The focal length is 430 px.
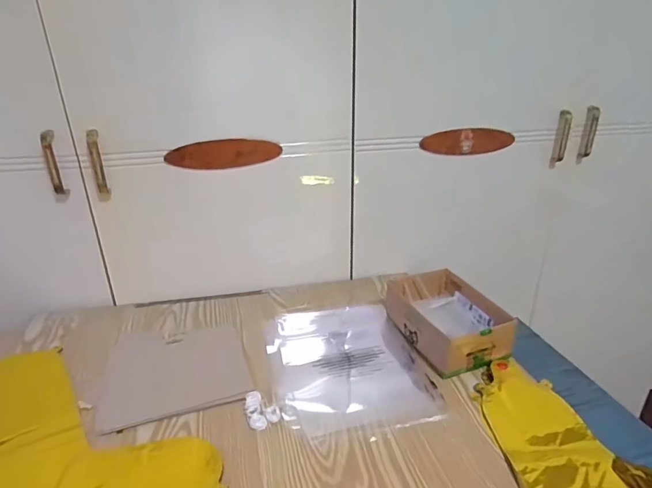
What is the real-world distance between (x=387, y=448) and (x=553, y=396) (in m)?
0.245

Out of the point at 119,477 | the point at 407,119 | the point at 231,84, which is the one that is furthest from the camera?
the point at 407,119

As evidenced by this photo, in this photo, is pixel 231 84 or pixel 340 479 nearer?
pixel 340 479

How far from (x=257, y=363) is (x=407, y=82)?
0.783 meters

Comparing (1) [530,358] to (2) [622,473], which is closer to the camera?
(2) [622,473]

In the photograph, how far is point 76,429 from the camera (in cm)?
53.8

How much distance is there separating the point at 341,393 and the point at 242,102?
533 mm

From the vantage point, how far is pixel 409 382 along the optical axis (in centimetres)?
61.4

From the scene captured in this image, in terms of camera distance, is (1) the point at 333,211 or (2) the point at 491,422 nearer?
(2) the point at 491,422

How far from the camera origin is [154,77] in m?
0.724

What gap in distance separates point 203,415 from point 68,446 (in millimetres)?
157

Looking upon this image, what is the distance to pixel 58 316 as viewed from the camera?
766mm

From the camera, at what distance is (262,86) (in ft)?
2.555

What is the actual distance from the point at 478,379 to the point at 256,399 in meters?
0.317

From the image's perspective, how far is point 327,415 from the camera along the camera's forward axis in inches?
22.20

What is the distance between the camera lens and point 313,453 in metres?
0.507

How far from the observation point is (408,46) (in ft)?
3.315

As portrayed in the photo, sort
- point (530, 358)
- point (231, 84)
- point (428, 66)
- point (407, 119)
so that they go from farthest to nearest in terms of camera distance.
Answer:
point (407, 119) → point (428, 66) → point (231, 84) → point (530, 358)

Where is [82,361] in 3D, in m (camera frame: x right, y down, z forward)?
(-0.373, 0.180, 0.653)

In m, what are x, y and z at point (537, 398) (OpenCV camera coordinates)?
(0.284, 0.208, 0.574)

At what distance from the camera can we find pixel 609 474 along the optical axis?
469mm

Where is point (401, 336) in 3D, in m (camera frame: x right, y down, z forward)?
(0.126, 0.155, 0.708)

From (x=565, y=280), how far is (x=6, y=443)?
1.793 m
